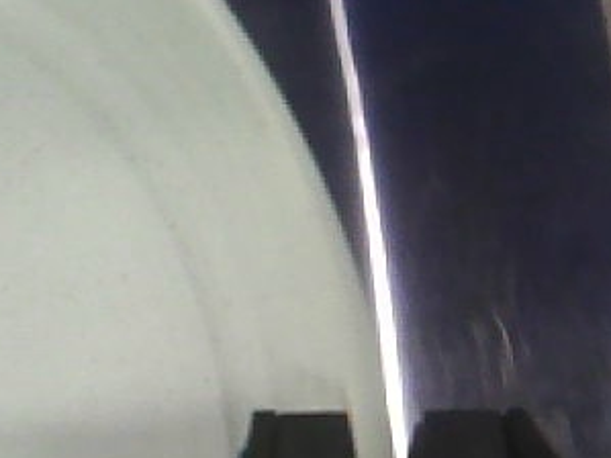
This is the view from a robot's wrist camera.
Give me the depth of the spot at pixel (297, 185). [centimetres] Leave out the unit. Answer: 11.7
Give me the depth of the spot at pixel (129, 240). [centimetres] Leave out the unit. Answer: 14.3
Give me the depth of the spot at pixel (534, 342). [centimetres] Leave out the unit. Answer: 35.0
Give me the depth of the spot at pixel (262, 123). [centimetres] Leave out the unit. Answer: 11.6
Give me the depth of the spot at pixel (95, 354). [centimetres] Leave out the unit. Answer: 14.7
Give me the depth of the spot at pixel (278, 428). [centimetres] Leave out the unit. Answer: 10.7
